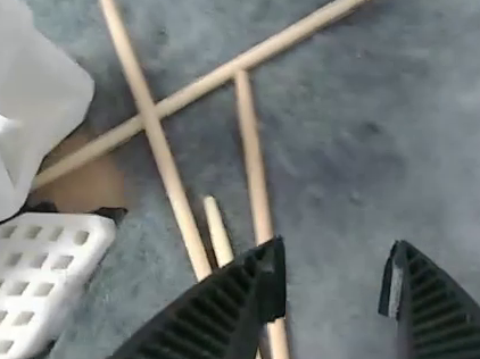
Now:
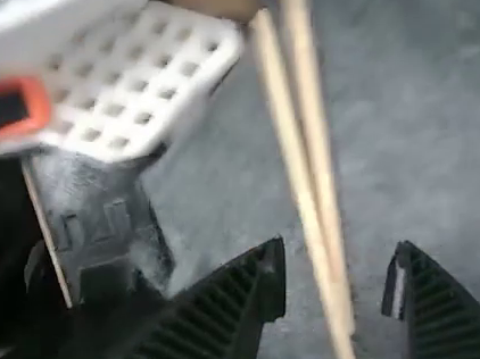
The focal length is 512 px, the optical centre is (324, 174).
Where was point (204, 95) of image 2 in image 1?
[80, 283]
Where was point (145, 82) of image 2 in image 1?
[23, 284]
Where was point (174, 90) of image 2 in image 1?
[52, 284]
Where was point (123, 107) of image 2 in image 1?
[5, 312]
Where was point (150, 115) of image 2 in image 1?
[31, 313]
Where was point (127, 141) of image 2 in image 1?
[12, 343]
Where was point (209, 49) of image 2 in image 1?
[81, 240]
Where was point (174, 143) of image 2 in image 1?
[60, 335]
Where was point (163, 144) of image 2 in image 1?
[49, 340]
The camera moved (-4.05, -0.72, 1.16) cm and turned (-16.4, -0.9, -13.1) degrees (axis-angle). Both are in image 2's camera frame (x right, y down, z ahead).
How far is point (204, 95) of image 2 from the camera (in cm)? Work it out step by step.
Match in image 1: (80, 283)
Lens distortion: small
With the camera's turn undone = (80, 283) rotated by (16.4, 0.9, 13.1) degrees = (89, 79)
Disparity in x = 89 - 204 = -115 px
Pixels from centre = 89 - 324 = -235 px
Depth = (focal length × move right - pixels from centre × move ahead) / disparity = (512 × (-4.05) - (-235) × 1.16) / (-115) = (-2073.6 - (-272.6)) / (-115) = -1801 / (-115) = 15.7 cm
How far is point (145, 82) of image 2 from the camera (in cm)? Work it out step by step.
Match in image 1: (23, 284)
Lens distortion: small
With the camera's turn undone = (23, 284) rotated by (16.4, 0.9, 13.1) degrees = (34, 67)
Disparity in x = 34 - 145 = -111 px
Pixels from centre = 34 - 324 = -290 px
Depth = (focal length × move right - pixels from centre × move ahead) / disparity = (512 × (-4.05) - (-290) × 1.16) / (-111) = (-2073.6 - (-336.4)) / (-111) = -1737.2 / (-111) = 15.7 cm
